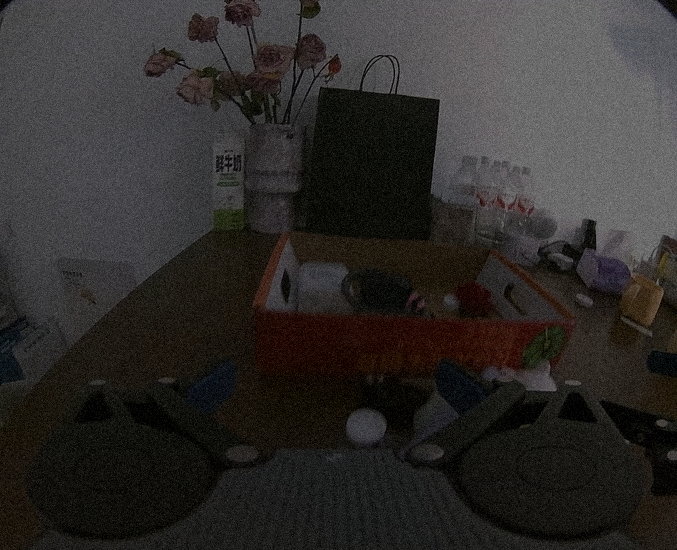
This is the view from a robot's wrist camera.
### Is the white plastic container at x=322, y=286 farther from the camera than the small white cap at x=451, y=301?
Nope.

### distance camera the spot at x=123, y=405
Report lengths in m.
0.069 meters.

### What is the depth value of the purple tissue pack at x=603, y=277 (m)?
0.528 meters.

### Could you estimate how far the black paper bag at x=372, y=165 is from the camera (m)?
0.615 meters.

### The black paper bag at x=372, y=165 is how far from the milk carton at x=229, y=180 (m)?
0.317 meters.

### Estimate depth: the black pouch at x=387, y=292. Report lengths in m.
0.390 meters.

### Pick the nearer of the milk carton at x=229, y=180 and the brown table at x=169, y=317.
The brown table.

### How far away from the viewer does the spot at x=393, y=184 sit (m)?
0.625 meters.

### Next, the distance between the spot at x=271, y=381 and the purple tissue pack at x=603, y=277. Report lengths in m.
0.723 meters.

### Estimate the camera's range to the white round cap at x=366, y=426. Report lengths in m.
0.223 meters.

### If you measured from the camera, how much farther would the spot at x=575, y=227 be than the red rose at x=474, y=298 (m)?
0.338 meters.

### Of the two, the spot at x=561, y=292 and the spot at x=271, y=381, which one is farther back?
The spot at x=561, y=292.

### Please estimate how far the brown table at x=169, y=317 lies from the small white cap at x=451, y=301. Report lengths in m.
0.374 meters.

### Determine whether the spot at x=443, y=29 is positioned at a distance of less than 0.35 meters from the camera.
Nope.

